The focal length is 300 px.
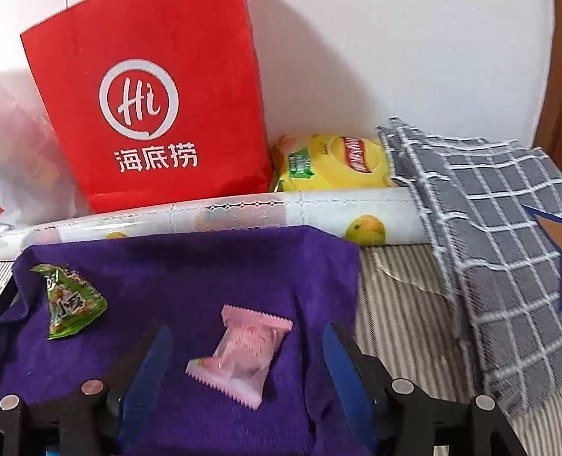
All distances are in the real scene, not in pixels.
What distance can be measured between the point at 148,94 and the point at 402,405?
11.26 inches

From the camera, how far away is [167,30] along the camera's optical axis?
0.198 metres

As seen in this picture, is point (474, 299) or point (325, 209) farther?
point (325, 209)

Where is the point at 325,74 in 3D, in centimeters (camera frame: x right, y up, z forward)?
(5.8, 18.8, 33.6)

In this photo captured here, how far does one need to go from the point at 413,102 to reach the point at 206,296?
35.1cm

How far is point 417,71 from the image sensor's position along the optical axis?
1.068 feet

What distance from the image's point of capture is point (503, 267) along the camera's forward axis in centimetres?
21.7

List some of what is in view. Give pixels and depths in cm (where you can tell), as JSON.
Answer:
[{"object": "red paper bag", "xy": [154, 105], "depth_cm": 24.7}, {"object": "yellow foil chip bag", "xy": [330, 161], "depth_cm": 34.2}, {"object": "pink pillow-shaped snack packet", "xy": [242, 353], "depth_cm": 19.2}, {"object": "purple terry towel", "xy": [203, 282], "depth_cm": 26.2}, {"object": "grey checked cushion", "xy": [512, 252]}]

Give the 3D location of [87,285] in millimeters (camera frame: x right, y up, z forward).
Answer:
(-177, -51, 234)

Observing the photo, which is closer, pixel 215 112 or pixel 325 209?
pixel 215 112

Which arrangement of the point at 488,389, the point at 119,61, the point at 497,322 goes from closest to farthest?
the point at 488,389 < the point at 497,322 < the point at 119,61

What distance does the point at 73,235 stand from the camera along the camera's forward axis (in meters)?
0.272

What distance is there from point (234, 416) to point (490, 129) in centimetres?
49.7

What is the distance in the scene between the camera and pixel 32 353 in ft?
0.650

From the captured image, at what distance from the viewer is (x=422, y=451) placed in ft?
0.158

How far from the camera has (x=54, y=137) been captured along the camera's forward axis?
311mm

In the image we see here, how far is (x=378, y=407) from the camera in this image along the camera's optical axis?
66 millimetres

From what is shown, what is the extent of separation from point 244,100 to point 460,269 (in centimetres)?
22.3
